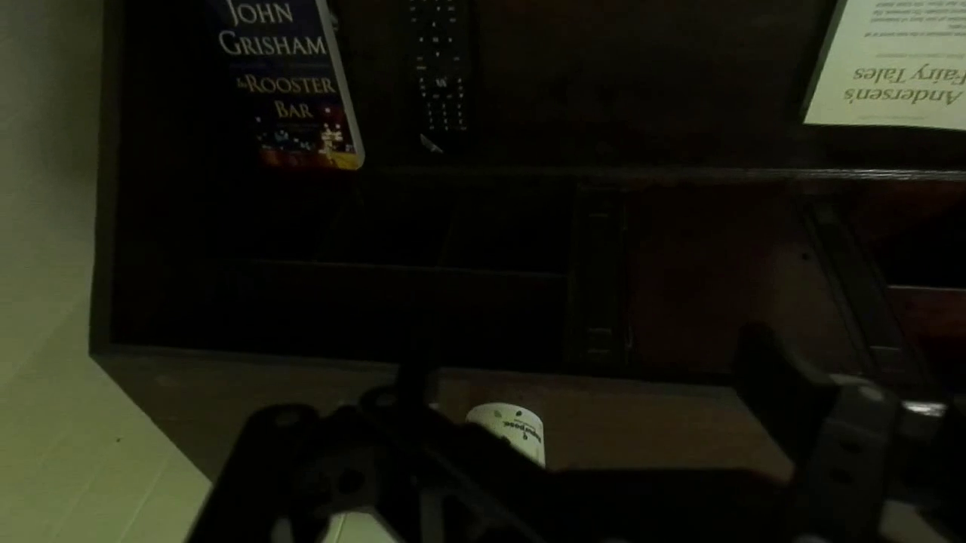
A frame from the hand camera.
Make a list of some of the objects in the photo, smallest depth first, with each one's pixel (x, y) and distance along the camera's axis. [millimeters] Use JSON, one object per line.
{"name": "cream book", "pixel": [889, 62], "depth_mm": 420}
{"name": "black remote control", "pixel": [441, 61], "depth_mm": 466}
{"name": "dark blue paperback book", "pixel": [283, 60], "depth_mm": 485}

